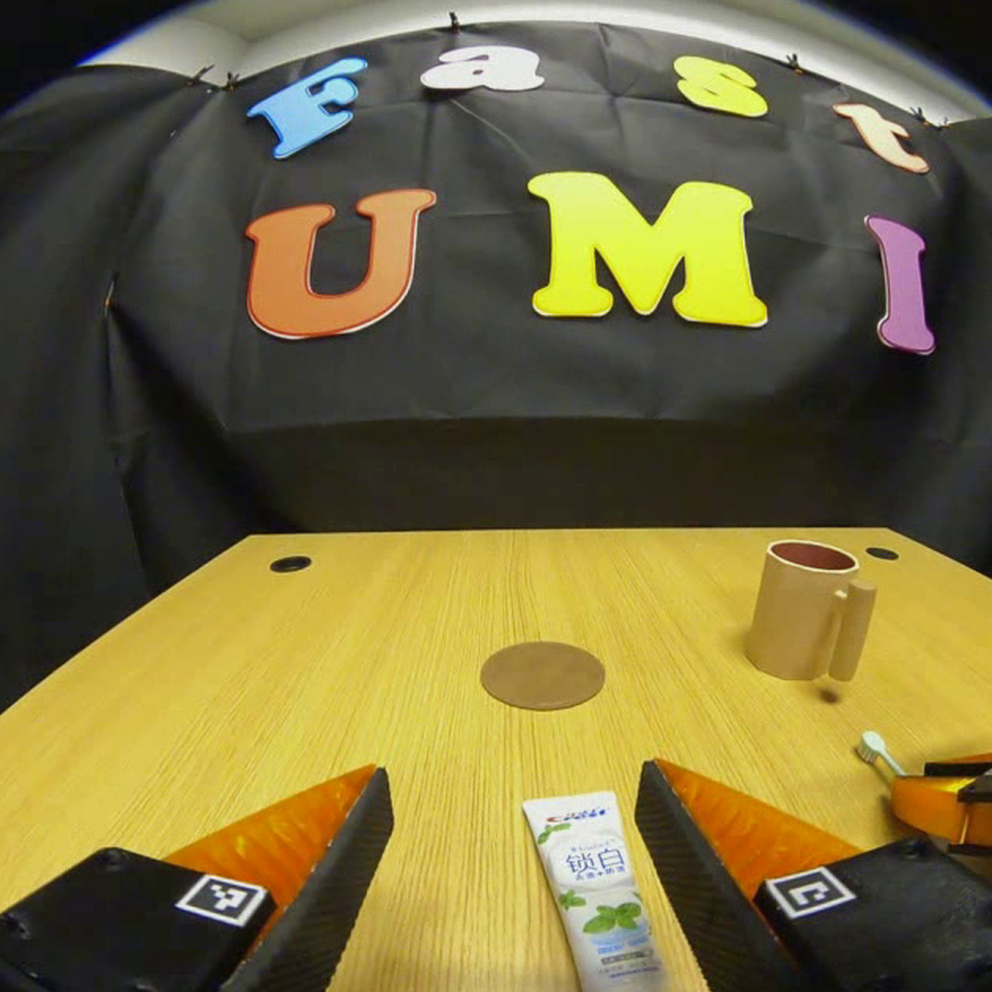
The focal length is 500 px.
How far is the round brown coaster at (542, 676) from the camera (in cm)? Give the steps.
Physical size ≈ 8.8 cm
Edge pixels: (481, 676), (605, 676)
Size in pixels = 605 − 481 = 124 px
Depth = focal length × physical size / size in pixels = 500 × 8.8 / 124 = 35.5 cm
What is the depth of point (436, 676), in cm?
34.7
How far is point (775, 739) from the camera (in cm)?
26.0
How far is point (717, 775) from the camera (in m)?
0.239
